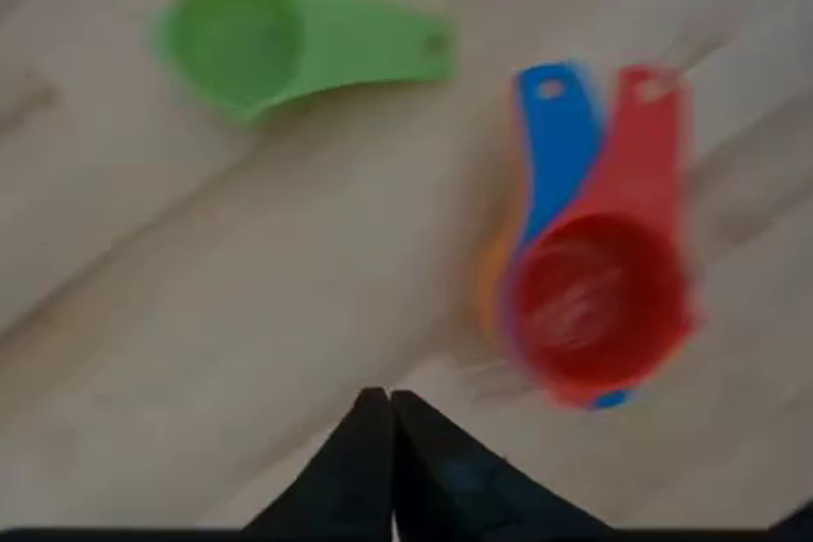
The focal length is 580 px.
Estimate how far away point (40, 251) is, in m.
0.28
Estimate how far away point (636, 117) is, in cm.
23.8
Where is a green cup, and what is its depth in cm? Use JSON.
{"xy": [261, 47], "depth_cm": 25.6}
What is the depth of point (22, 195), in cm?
27.9
